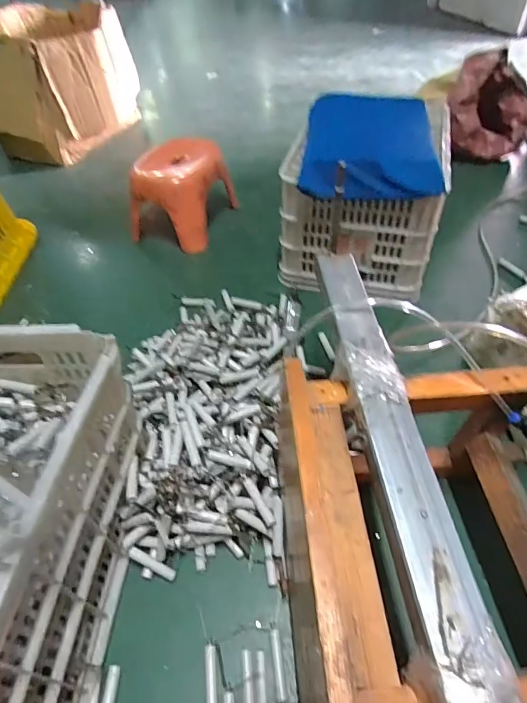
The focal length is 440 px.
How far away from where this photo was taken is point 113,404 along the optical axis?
2.033ft

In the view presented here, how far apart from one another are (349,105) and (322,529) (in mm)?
1020

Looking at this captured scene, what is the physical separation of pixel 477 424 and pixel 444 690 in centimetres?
39.3

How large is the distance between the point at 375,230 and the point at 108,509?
75.1 centimetres

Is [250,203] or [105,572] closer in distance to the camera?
[105,572]

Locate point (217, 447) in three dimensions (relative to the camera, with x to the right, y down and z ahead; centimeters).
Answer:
(-7.6, 15.9, 72.5)

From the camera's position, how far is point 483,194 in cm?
144.5

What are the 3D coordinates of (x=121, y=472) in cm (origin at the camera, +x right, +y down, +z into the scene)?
(-21.7, 18.5, 66.6)

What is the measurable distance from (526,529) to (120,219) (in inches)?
53.57

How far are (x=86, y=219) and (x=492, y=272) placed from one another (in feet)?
3.948

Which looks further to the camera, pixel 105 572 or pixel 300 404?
pixel 105 572

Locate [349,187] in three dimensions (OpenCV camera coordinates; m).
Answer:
(0.177, -0.339, 0.899)

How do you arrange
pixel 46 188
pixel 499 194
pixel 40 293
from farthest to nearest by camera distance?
pixel 46 188, pixel 499 194, pixel 40 293

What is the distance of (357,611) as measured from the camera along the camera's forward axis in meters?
0.390

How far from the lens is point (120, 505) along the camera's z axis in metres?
0.656

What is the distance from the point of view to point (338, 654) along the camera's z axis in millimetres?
347

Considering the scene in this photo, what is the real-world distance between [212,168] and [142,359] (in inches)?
23.87

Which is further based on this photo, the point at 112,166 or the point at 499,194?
the point at 112,166

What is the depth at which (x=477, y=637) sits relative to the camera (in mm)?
345

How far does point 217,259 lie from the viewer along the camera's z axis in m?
1.239

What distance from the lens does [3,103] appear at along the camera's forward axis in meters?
1.536

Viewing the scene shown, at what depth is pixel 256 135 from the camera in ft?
6.504

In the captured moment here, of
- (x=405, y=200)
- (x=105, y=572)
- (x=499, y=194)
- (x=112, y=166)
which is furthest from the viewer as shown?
(x=112, y=166)
